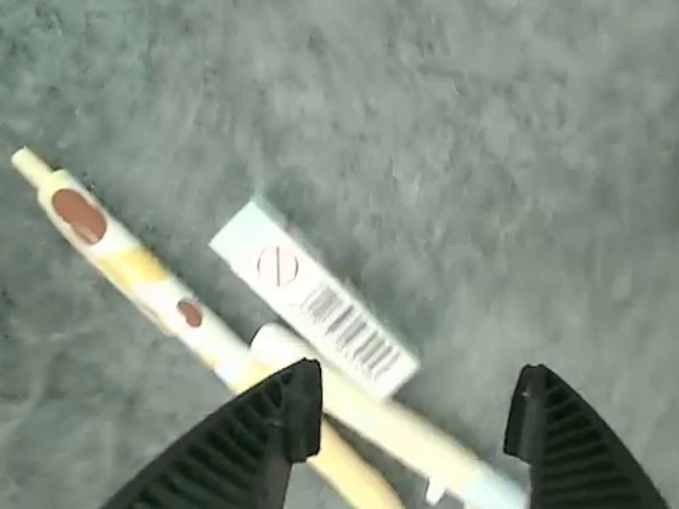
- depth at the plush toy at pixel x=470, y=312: Not in frame
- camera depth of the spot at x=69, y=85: 17.0 centimeters
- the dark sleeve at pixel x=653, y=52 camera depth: No dark sleeve in this image
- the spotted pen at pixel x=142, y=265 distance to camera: 16.9 centimeters
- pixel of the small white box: x=316, y=301
